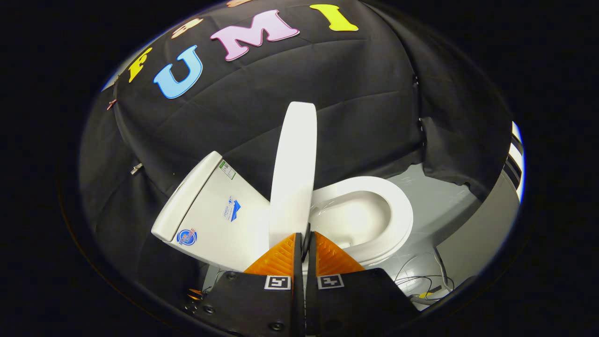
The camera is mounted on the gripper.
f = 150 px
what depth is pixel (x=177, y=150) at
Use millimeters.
roughly 643mm
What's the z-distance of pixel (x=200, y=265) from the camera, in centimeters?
roughly 81.3cm
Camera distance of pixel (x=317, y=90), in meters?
roughly 0.578m
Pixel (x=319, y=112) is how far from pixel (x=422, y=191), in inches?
roughly 31.6in
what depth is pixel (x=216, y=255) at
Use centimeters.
roughly 27.7cm
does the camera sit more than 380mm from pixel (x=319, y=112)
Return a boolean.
true
